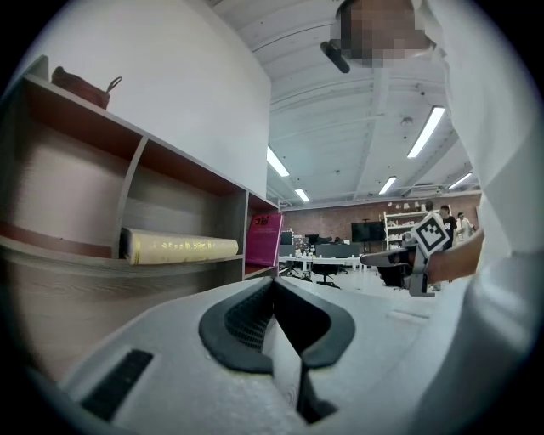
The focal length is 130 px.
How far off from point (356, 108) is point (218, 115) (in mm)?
2048

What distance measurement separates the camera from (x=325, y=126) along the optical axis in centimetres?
177.1

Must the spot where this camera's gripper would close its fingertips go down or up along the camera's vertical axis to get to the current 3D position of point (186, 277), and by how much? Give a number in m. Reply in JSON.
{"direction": "down", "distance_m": 0.131}

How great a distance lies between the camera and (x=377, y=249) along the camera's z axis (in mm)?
3939

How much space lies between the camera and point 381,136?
5.448 feet

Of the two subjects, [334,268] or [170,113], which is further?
[334,268]

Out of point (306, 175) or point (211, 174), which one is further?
point (306, 175)

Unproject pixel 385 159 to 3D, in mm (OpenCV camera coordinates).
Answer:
(2597, -1305, 2235)

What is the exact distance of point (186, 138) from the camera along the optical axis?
0.340m

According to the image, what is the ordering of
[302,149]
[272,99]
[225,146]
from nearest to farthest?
1. [225,146]
2. [272,99]
3. [302,149]

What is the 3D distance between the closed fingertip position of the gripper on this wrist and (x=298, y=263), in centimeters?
376.8

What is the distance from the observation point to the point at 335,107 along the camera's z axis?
140.7 centimetres

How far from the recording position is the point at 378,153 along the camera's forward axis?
209.9cm

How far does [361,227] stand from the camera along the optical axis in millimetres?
4232

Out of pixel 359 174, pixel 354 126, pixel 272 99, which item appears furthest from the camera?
pixel 359 174

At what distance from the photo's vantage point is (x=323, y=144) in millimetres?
2201

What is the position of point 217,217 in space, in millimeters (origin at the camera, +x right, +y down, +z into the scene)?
(-203, 4, 451)

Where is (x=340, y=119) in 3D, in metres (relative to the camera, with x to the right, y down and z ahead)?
(1.073, -1.527, 1.599)

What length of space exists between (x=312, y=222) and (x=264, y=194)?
14.897 ft

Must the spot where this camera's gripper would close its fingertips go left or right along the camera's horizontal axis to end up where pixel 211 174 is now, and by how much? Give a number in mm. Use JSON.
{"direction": "left", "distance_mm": 168}

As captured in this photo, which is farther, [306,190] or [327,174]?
[306,190]

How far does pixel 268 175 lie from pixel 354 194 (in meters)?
3.184

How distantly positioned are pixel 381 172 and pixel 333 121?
228.6 centimetres

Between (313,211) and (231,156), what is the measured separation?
493.9 centimetres

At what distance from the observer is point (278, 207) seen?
643 millimetres

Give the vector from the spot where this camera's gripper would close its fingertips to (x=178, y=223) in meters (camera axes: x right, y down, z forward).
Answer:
(-0.277, -0.031, 0.212)

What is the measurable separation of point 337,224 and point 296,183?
232.1 centimetres
